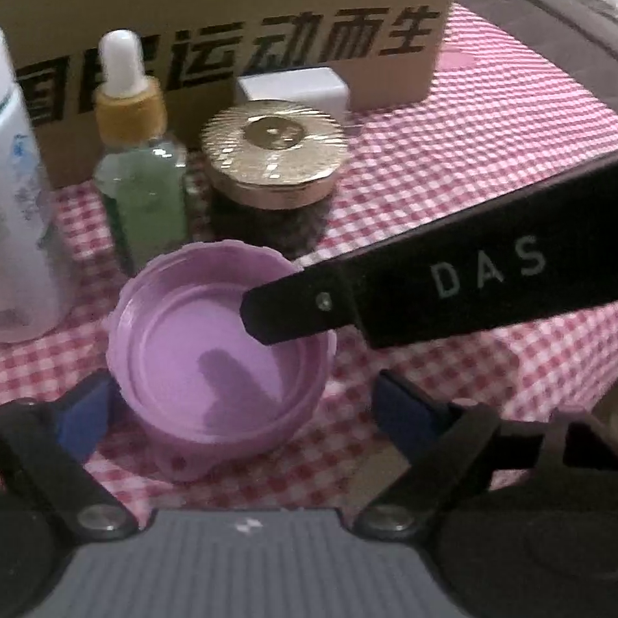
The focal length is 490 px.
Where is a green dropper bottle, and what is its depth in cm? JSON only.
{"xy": [142, 165], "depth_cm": 14.7}
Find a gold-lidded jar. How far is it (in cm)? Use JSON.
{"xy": [275, 171], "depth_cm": 16.8}
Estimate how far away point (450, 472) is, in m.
0.072
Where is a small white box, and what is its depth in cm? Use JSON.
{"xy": [295, 87], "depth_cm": 20.8}
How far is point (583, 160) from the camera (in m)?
0.256
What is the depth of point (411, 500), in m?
0.065
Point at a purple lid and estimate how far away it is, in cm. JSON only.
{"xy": [220, 353], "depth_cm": 14.6}
